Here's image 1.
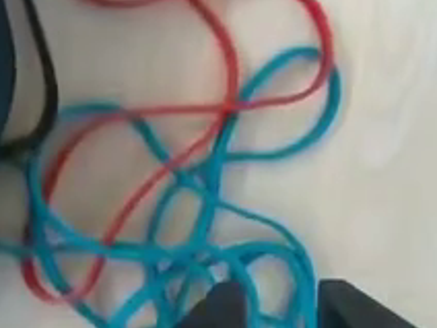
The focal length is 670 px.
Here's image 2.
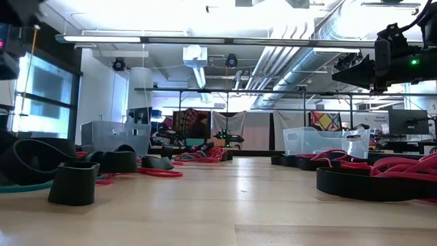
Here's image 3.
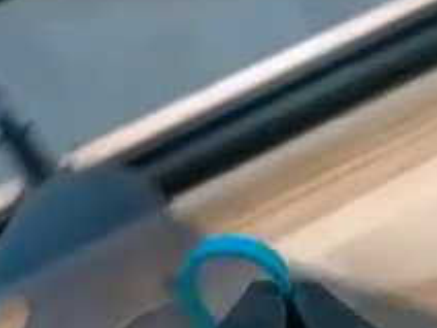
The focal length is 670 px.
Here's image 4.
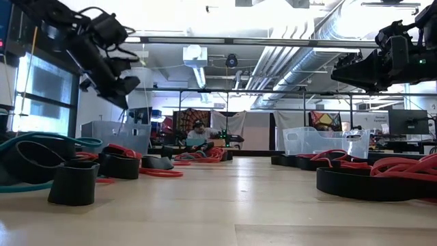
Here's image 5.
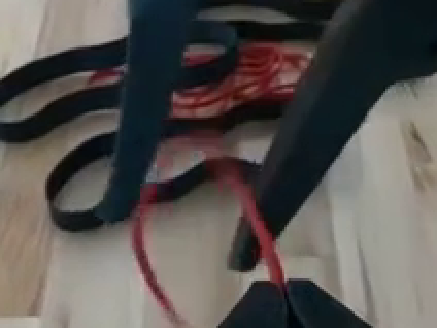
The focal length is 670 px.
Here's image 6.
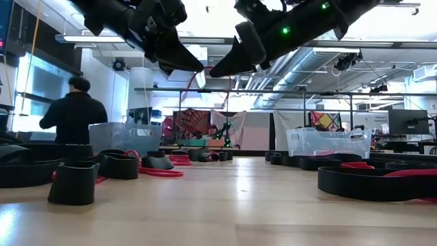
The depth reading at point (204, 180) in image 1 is seven inches.
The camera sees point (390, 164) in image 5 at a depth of fourteen inches.
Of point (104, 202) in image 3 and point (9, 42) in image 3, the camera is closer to point (104, 202) in image 3.
